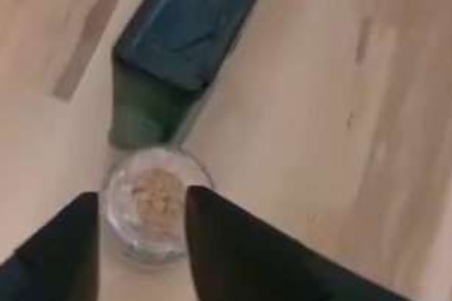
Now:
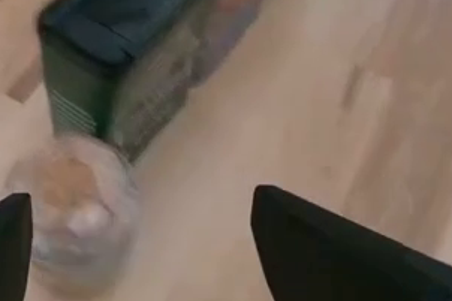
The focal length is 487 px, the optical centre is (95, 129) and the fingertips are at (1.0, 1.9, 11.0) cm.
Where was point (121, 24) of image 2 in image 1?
[191, 51]
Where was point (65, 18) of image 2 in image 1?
[137, 49]
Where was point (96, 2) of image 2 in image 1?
[163, 30]
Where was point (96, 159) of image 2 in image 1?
[180, 168]
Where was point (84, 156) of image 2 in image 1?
[168, 166]
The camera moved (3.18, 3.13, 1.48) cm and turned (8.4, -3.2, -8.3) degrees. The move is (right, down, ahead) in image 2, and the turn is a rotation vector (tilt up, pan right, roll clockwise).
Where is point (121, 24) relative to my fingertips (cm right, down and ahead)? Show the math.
In image 1: (191, 51)
Lens distortion: small
With the camera's turn undone = (191, 51) rotated by (-8.4, 3.2, 8.3) degrees = (224, 139)
Shift in y = 139 - 24 = 115 px
Pixels from centre = 139 - 129 = 10 px
Depth = (focal length × move down - pixels from centre × move ahead) / shift = (487 × 3.13 - 10 × 1.48) / 115 = (1524.31 - 14.8) / 115 = 1509.51 / 115 = 13.1 cm
Right of the camera = (x - centre x) × depth / focal length = (121 - 95) × 13.1 / 487 = 0.7 cm
Down from the camera = (y - centre y) × depth / focal length = (24 - 129) × 13.1 / 487 = -2.8 cm
From the fingertips = (right, down, depth) - fingertips = (0.7, -2.8, 13.1) - (1.0, 1.9, 11.0) = (-0.3, -4.7, 2.1) cm
Between the fingers? no
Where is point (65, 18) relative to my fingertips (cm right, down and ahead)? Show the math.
In image 1: (137, 49)
Lens distortion: small
With the camera's turn undone = (137, 49) rotated by (-8.4, 3.2, 8.3) degrees = (170, 129)
Shift in y = 129 - 18 = 111 px
Pixels from centre = 129 - 129 = 0 px
Depth = (focal length × move down - pixels from centre × move ahead) / shift = (487 × 3.13 - 0 × 1.48) / 111 = (1524.31 - 0) / 111 = 1524.31 / 111 = 13.7 cm
Right of the camera = (x - centre x) × depth / focal length = (65 - 95) × 13.7 / 487 = -0.8 cm
Down from the camera = (y - centre y) × depth / focal length = (18 - 129) × 13.7 / 487 = -3.1 cm
From the fingertips = (right, down, depth) - fingertips = (-0.8, -3.1, 13.7) - (1.0, 1.9, 11.0) = (-1.8, -5.0, 2.7) cm
Between the fingers? no
